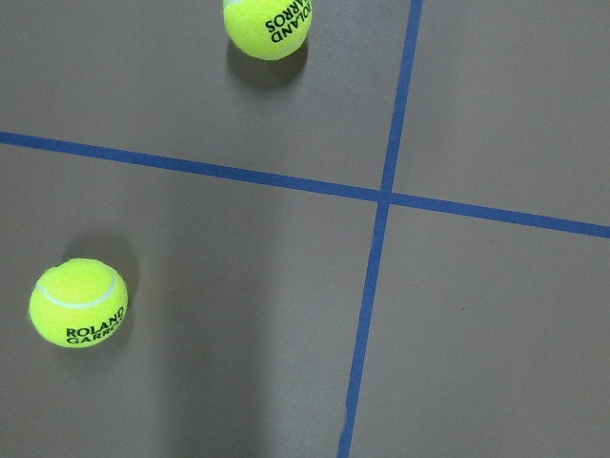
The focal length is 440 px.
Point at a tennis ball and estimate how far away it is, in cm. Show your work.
Location: (79, 298)
Endpoints: (58, 344), (99, 261)
Span in pixels = √((99 - 58)² + (344 - 261)²) = 93 px
Physical span ≈ 6.6 cm
Distance = focal length × physical span / span in pixels = 440 × 6.6 / 93 = 31.2 cm
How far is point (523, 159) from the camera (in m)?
0.38
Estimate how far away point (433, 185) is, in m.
0.38
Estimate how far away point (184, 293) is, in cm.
37.9
